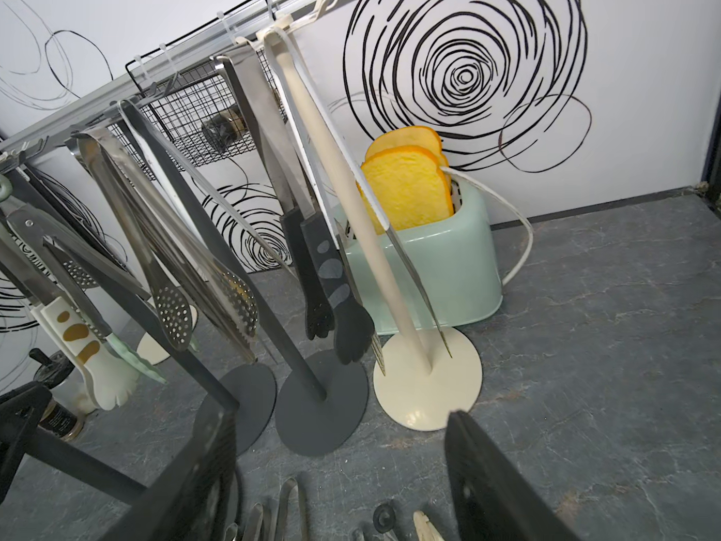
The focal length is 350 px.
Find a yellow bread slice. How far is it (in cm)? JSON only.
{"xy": [414, 135], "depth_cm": 42.2}
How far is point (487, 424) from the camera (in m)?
0.383
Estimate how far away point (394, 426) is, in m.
0.420
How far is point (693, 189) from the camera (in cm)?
51.1
